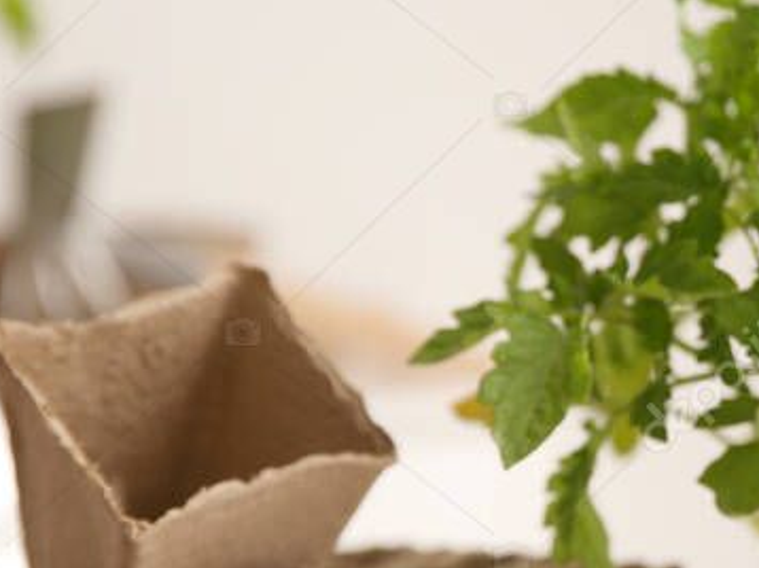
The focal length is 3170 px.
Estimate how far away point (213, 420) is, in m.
0.858
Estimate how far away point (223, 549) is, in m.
0.791
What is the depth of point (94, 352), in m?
0.823
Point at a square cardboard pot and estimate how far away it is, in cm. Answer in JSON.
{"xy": [179, 446], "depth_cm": 85.6}
